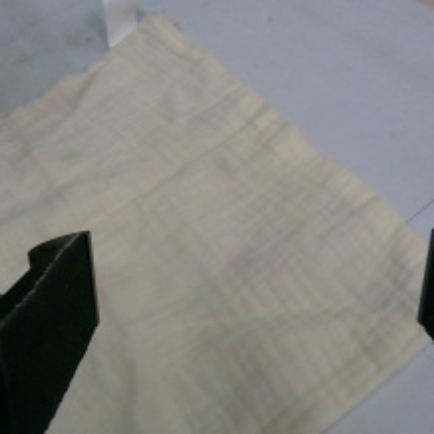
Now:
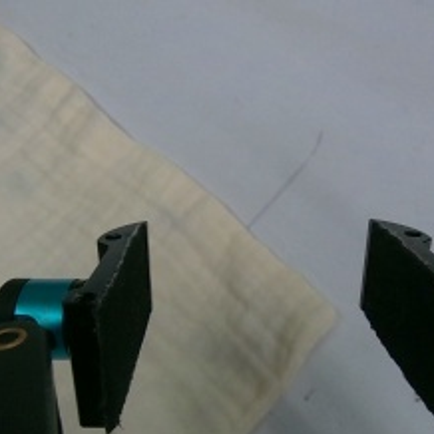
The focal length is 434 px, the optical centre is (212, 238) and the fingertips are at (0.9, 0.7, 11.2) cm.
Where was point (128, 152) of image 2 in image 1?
[312, 157]
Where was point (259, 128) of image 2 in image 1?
[415, 156]
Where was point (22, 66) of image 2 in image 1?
[222, 83]
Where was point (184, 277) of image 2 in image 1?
[359, 250]
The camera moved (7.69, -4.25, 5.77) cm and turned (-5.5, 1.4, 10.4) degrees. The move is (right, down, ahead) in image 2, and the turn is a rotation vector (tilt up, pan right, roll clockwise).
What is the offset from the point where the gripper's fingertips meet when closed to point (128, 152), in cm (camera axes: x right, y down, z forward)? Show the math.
Same point in image 1: (312, 157)
Lens distortion: small
Without the rotation = (312, 157) rotated by (5.5, -1.4, -10.4) degrees = (283, 97)
Parallax in x = 283 - 128 = 155 px
Pixels from centre = 283 - 212 = 71 px
Depth = (focal length * move right - pixels from centre * move ahead) / parallax = (434 * 7.69 - 71 * 5.77) / 155 = (3337.46 - 409.67) / 155 = 2927.79 / 155 = 18.9 cm
Right of the camera = (x - centre x) * depth / focal length = (128 - 212) * 18.9 / 434 = -3.7 cm
Down from the camera = (y - centre y) * depth / focal length = (152 - 238) * 18.9 / 434 = -3.7 cm
Offset = (right, down, depth) - fingertips = (-3.7, -3.7, 18.9) - (0.9, 0.7, 11.2) = (-4.6, -4.4, 7.7) cm
Would the fingertips close on that exact spot? no
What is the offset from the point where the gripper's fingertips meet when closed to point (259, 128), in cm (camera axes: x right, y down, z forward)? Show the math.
Same point in image 1: (415, 156)
Lens distortion: small
Without the rotation = (415, 156) rotated by (5.5, -1.4, -10.4) degrees = (385, 78)
Parallax in x = 385 - 259 = 126 px
Pixels from centre = 385 - 212 = 173 px
Depth = (focal length * move right - pixels from centre * move ahead) / parallax = (434 * 7.69 - 173 * 5.77) / 126 = (3337.46 - 998.21) / 126 = 2339.25 / 126 = 18.6 cm
Right of the camera = (x - centre x) * depth / focal length = (259 - 212) * 18.6 / 434 = 2.0 cm
Down from the camera = (y - centre y) * depth / focal length = (128 - 238) * 18.6 / 434 = -4.7 cm
Offset = (right, down, depth) - fingertips = (2.0, -4.7, 18.6) - (0.9, 0.7, 11.2) = (1.1, -5.4, 7.4) cm
Would the fingertips close on that exact spot? no
